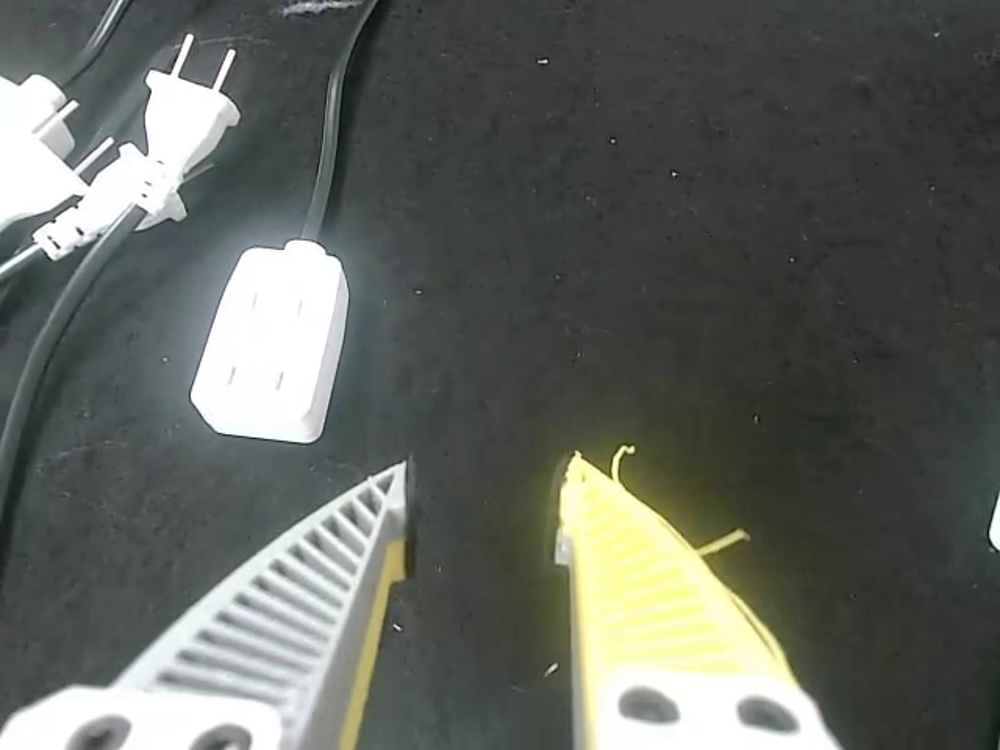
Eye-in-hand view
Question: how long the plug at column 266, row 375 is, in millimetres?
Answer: That's around 57 mm.

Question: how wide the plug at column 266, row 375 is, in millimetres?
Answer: I'd say 32 mm.

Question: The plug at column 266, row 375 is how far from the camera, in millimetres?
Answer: 173 mm, roughly.

